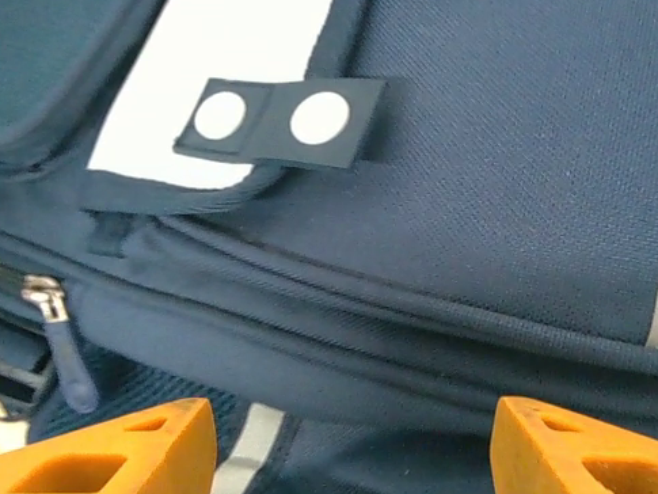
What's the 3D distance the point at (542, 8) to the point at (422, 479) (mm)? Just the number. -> 118
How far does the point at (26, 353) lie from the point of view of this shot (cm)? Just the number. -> 18.6
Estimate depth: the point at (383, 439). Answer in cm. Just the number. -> 13.7
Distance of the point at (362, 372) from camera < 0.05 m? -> No
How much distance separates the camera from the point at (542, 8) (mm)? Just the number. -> 126
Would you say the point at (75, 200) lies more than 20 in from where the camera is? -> No
